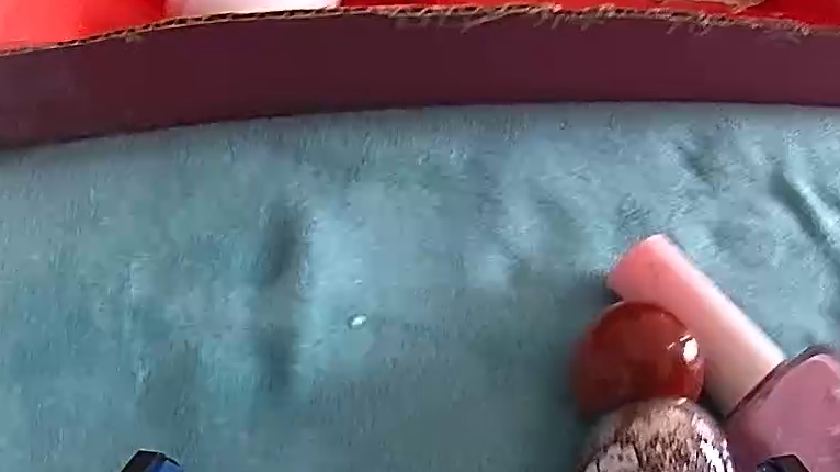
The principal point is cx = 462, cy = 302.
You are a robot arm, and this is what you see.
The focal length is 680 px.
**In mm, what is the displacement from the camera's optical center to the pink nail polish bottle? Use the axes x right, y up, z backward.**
(71, -30, -121)

